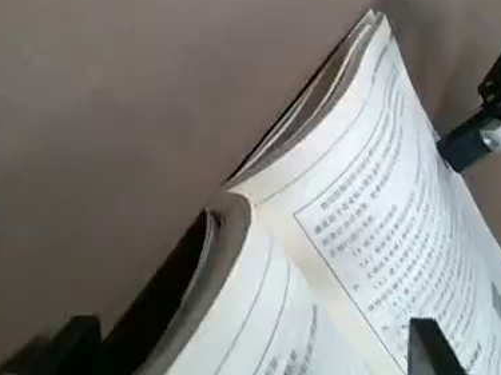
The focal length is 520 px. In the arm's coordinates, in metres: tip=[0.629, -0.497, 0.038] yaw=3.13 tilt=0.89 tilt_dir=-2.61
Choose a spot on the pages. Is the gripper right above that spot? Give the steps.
Pages: at (299, 366)
Going straight down, the gripper lands at: (259, 325)
Error right in the picture ≈ 0.019 m
Error up in the picture ≈ -0.013 m
Picture right, in the arm's axes = (cos(yaw), sin(yaw)) = (cos(3.13), sin(3.13)) = (-1.000, 0.012)
Picture up, in the arm's axes = (-sin(yaw), cos(yaw)) = (-0.012, -1.000)
Move = error right × picture right + error up × picture up = 0.019 × (-1.000, 0.012) + (-0.013) × (-0.012, -1.000) = (-0.019, 0.013) m
Target = tip + move = (0.629, -0.497) + (-0.019, 0.013) = (0.610, -0.484) m
Distance to move = √((-0.019)² + 0.013²) = 0.023 m
Lined up (within 0.02 m)? 0.023 ≥ 0.02, so no
